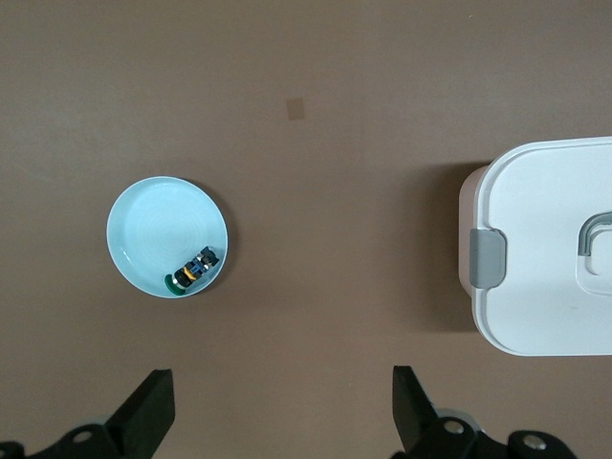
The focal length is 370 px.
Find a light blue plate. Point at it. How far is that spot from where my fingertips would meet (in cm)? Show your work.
Where the fingertips would meet: at (285, 373), depth ≈ 16.4 cm
Light blue plate: at (163, 220), depth ≈ 56.1 cm
Ahead = object depth - fingertip depth = 56.1 - 16.4 = 39.7 cm
Right of the fingertips ≈ -21.1 cm
Down from the fingertips ≈ -8.2 cm
Total distance = sqrt(ahead^2 + right^2 + down^2) = sqrt(39.7^2 + (-21.1)^2 + (-8.2)^2) = 45.7 cm
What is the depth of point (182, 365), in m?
0.605
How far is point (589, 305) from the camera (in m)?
0.397
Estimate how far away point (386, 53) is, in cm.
50.7
